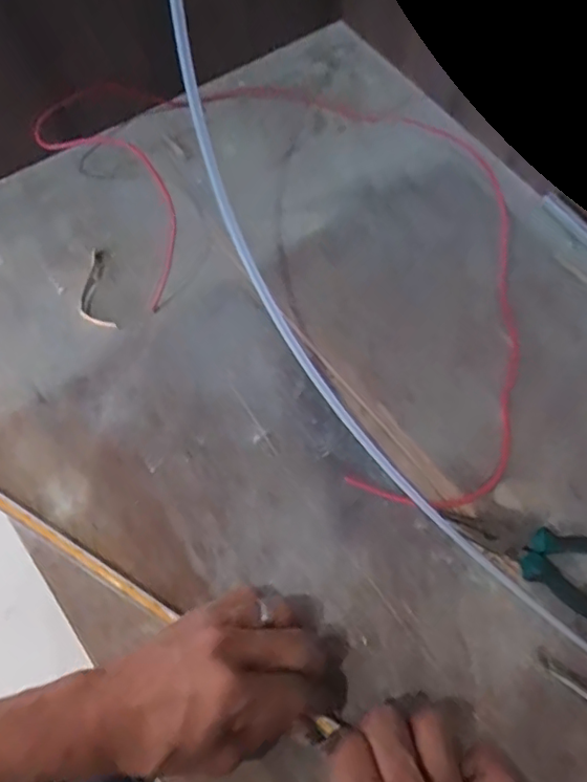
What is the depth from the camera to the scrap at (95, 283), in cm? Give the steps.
Edges: (94, 249), (106, 327)
Actual size across the view ≈ 6.7 cm
Size in the image = √((106 − 94)² + (327 − 249)²) = 79 px
Focal length ≈ 590 px
Depth = focal length × actual size / size in the image = 590 × 6.7 / 79 = 50.0 cm
